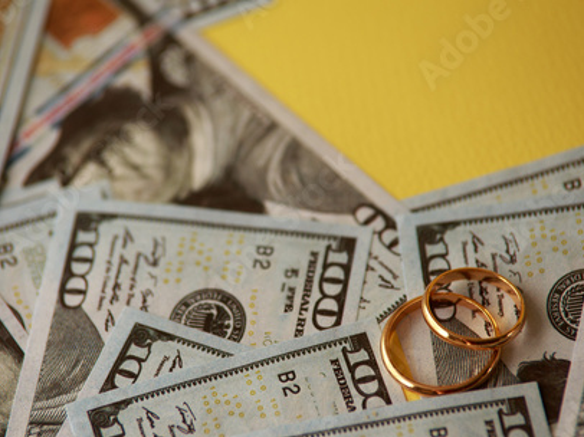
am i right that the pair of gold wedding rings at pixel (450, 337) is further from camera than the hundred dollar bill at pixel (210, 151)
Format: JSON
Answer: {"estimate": false}
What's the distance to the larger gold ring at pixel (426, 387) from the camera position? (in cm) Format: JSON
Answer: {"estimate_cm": 18}
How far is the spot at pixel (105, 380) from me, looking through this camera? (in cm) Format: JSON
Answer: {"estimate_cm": 19}
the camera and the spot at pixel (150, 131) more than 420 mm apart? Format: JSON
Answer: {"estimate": false}
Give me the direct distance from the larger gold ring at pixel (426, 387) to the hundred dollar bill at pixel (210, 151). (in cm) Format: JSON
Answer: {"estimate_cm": 8}
